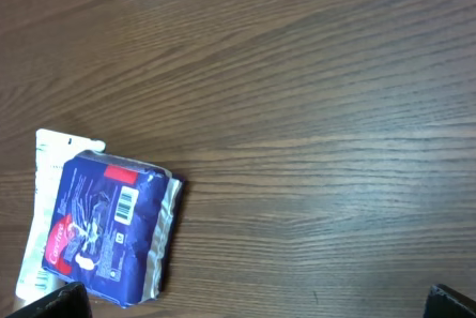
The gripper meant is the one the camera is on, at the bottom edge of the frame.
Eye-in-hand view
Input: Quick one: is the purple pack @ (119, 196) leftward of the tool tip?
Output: yes
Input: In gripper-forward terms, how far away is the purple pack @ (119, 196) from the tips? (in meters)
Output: 0.211 meters
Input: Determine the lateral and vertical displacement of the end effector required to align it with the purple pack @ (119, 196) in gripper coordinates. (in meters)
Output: 0.127 meters left, then 0.080 meters down
